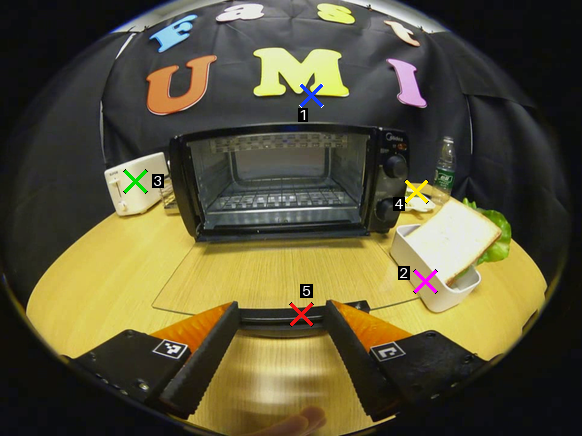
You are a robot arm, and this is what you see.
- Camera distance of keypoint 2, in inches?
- 6.5 inches
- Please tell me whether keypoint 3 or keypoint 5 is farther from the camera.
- Keypoint 3
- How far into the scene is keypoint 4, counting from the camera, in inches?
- 17.5 inches
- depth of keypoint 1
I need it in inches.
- 20.2 inches
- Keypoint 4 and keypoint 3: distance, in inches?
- 28.8 inches
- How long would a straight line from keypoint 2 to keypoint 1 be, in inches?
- 25.3 inches
